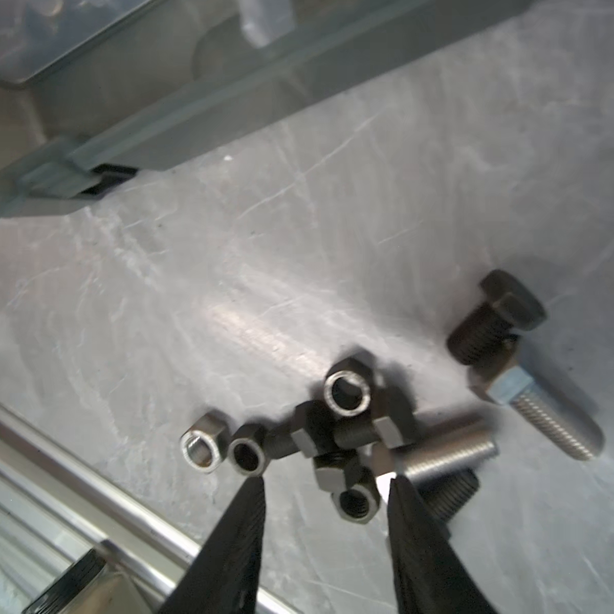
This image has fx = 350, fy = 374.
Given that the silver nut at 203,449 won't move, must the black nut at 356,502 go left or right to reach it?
left

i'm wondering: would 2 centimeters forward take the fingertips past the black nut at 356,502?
no

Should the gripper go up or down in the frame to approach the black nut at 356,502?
down

